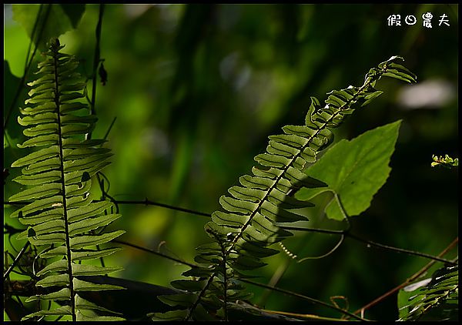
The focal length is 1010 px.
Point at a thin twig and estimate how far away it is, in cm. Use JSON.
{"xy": [129, 202], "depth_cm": 95.1}
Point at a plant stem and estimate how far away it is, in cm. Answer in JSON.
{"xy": [369, 242], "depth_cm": 96.9}
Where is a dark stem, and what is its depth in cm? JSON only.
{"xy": [63, 183], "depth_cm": 82.7}
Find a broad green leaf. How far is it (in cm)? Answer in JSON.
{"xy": [354, 170], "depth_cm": 106.2}
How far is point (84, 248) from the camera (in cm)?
84.2
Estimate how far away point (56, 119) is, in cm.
82.1
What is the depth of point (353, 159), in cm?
105.7
